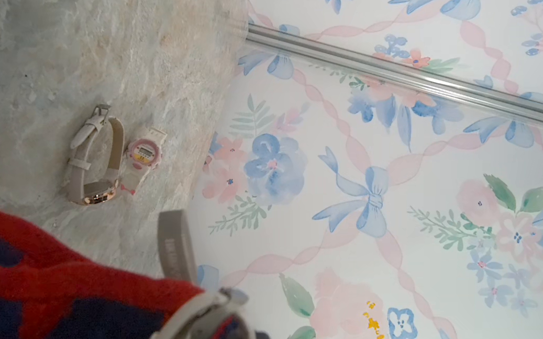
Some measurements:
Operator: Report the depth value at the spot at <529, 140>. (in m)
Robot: In this image, the depth of the spot at <529, 140> is roughly 0.804 m.
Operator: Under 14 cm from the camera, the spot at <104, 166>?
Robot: no
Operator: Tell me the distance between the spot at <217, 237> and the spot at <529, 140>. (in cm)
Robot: The spot at <217, 237> and the spot at <529, 140> are 70.5 cm apart.
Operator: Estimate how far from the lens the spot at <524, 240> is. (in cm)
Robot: Along the camera's viewing axis, the spot at <524, 240> is 75.0 cm out.
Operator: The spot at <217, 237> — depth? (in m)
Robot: Looking through the camera, the spot at <217, 237> is about 0.722 m away.
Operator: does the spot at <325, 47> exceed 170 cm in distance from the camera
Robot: no
